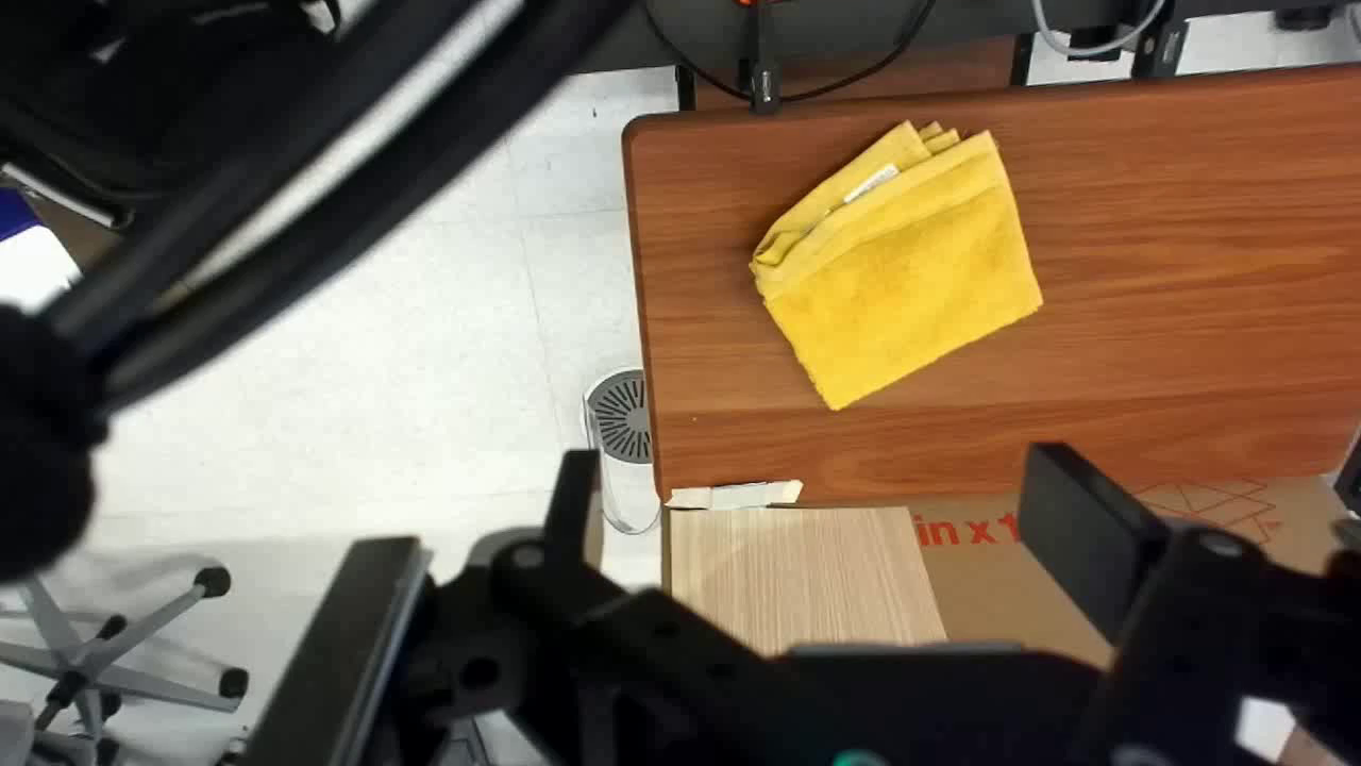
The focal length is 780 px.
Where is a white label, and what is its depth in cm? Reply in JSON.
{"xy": [886, 173], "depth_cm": 53.0}
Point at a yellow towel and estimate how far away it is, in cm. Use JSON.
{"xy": [890, 262], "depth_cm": 55.9}
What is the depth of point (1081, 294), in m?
0.59
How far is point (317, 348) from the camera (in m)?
1.45
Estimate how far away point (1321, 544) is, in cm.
64.2
